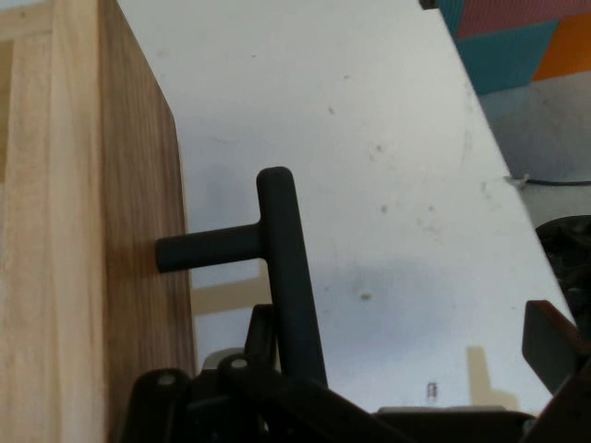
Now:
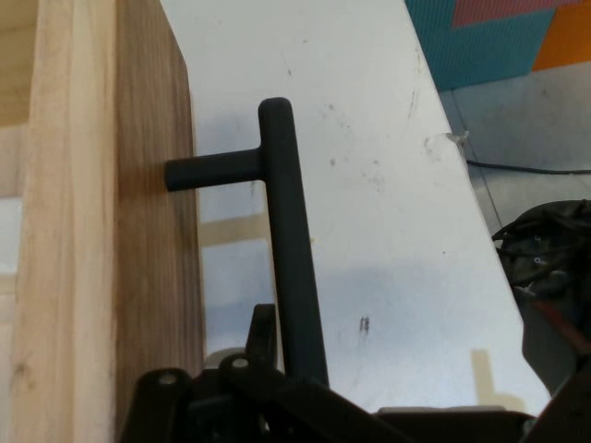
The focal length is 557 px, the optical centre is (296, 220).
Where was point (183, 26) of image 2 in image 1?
[213, 60]
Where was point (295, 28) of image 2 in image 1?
[333, 62]
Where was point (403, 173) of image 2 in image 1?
[461, 220]
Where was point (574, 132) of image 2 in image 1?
[577, 142]
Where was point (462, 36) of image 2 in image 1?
[465, 48]
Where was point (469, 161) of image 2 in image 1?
hidden
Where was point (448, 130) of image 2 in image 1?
[506, 173]
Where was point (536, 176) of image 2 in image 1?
[541, 188]
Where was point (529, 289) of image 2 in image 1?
hidden
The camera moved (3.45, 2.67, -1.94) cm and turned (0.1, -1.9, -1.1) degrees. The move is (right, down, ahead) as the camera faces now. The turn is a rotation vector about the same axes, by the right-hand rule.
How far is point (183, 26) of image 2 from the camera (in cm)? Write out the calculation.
Match in image 1: (213, 60)
Lens distortion: small
Without the rotation = (213, 60) rotated by (-0.1, 1.9, 1.1) degrees = (235, 60)
Shift in x = 235 - 183 = 52 px
Pixels from centre = 235 - 296 = -61 px
Depth = (focal length × move right - pixels from centre × move ahead) / shift = (557 × 3.45 - (-61) × (-1.94)) / 52 = (1921.65 - 118.34) / 52 = 1803.31 / 52 = 34.7 cm
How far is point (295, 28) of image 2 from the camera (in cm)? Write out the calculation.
Match in image 1: (333, 62)
Lens distortion: small
Without the rotation = (333, 62) rotated by (-0.1, 1.9, 1.1) degrees = (355, 64)
Shift in x = 355 - 295 = 60 px
Pixels from centre = 355 - 296 = 59 px
Depth = (focal length × move right - pixels from centre × move ahead) / shift = (557 × 3.45 - 59 × (-1.94)) / 60 = (1921.65 - (-114.46)) / 60 = 2036.11 / 60 = 33.9 cm
